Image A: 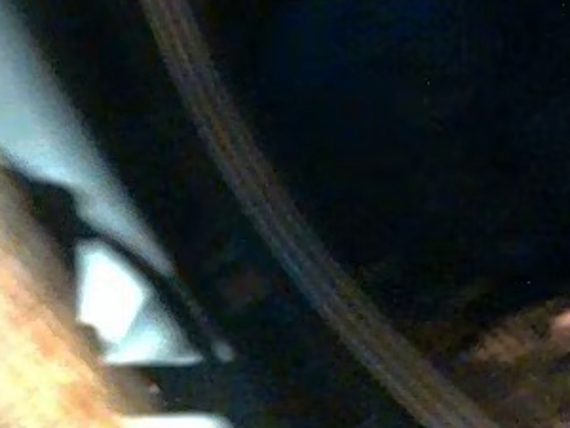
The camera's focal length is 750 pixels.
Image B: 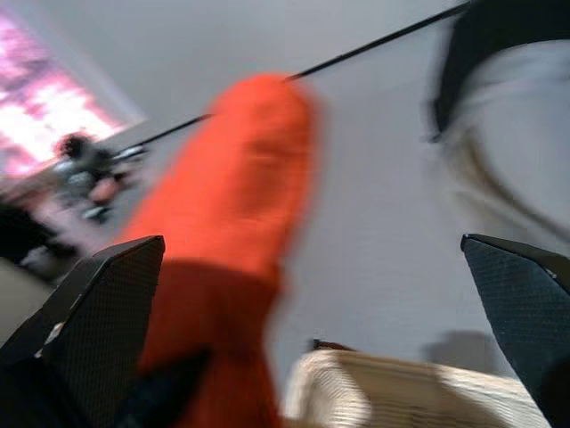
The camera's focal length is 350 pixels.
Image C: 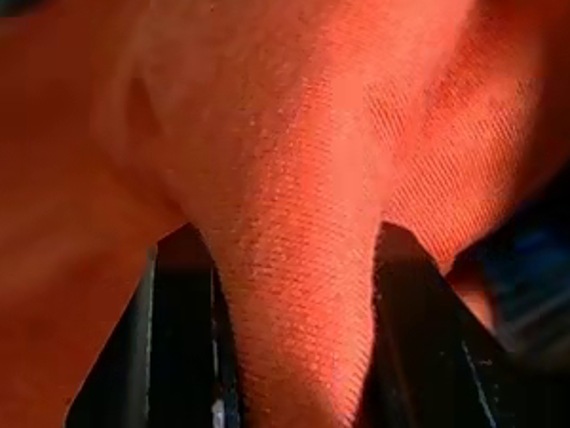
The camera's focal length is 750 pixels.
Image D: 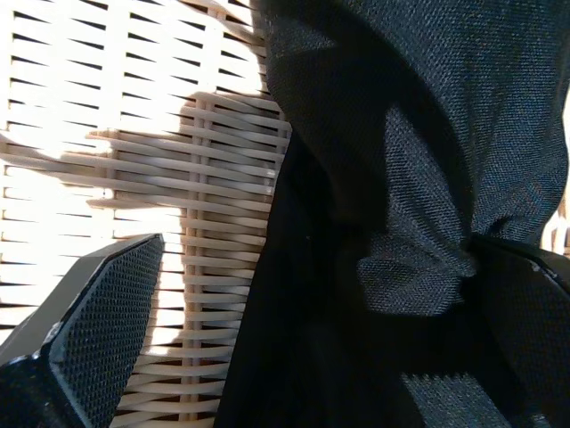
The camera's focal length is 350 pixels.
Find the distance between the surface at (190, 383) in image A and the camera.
18.9 centimetres.
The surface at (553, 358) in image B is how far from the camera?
7.5 centimetres.
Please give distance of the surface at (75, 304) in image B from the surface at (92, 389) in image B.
1.6 centimetres.
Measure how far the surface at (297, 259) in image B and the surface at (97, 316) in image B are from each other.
100.4 centimetres.
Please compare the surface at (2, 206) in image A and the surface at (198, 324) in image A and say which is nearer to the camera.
The surface at (2, 206) in image A.
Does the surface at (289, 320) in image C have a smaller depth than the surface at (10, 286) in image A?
Yes.
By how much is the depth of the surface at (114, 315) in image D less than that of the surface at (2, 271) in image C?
6.1 centimetres.
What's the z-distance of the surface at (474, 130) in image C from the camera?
11.6 centimetres.
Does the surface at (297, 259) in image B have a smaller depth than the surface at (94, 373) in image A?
No.
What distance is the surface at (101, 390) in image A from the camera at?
15.8 centimetres.
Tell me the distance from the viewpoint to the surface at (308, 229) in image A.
21.6 centimetres.
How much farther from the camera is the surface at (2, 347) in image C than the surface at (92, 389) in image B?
7.7 centimetres.
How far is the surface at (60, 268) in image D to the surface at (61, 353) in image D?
6.9 centimetres.
